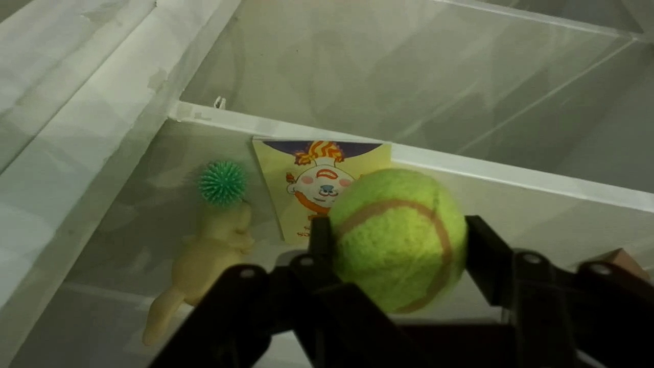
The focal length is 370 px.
If the camera moved only as far as the green spiky ball seen at (223,182) is away, would it still fall short of the yellow-green tennis ball seen at (396,217)?
No.
After turning this image a quarter turn clockwise, is the green spiky ball seen at (223,182) below or above the yellow-green tennis ball seen at (396,217)?
Above.
Which way would a fan aimed from the green spiky ball seen at (223,182) at the yellow-green tennis ball seen at (396,217) push the air, right or left as seen by the camera?
Right.
If the rule is 'grab the yellow-green tennis ball seen at (396,217) unless it is farther from the camera than the green spiky ball seen at (223,182)', should the yellow-green tennis ball seen at (396,217) be grabbed?
Yes.
